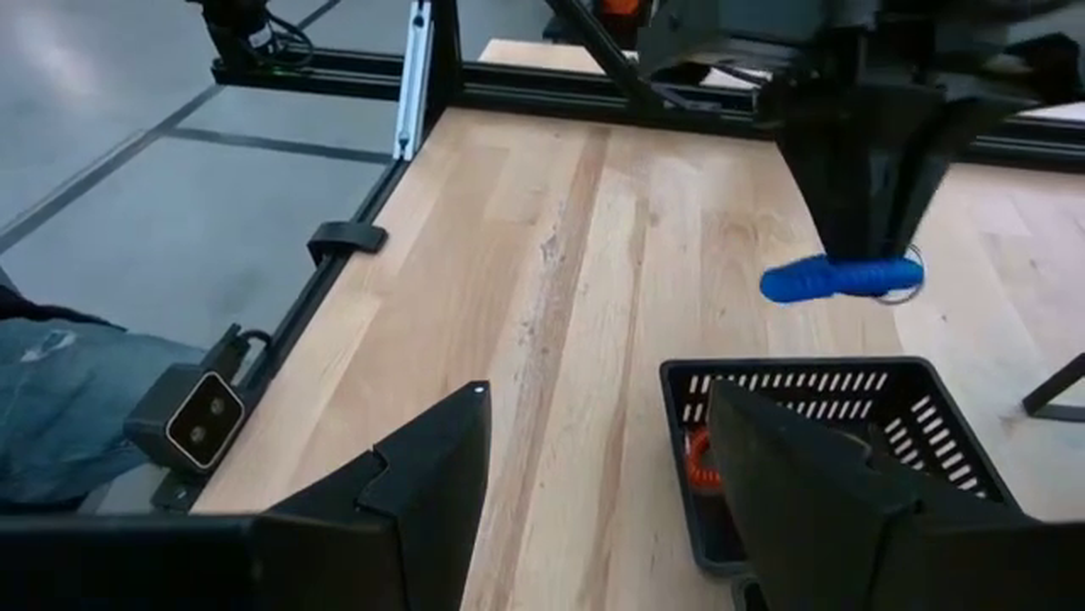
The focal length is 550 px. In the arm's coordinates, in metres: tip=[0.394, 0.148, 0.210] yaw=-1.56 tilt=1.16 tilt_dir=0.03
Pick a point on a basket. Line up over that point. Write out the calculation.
Basket: pixel (807, 392)
Spot straight below the gripper: below the image
Error right in the image ≈ 0.137 m
Error up in the image ≈ 0.131 m
Image right, in the arm's axes = (cos(yaw), sin(yaw)) = (cos(-1.56), sin(-1.56)) = (0.011, -1.000)
Image up, in the arm's axes = (-sin(yaw), cos(yaw)) = (1.000, 0.011)
Move = error right * image right + error up * image up = 0.137 * (0.011, -1.000) + 0.131 * (1.000, 0.011) = (0.133, -0.136) m
Target = tip + move = (0.394, 0.148) + (0.133, -0.136) = (0.527, 0.012) m
Distance to move = sqrt(0.133^2 + (-0.136)^2) = 0.190 m
Already lined up (within 0.02 m)? 0.190 >= 0.02, so no
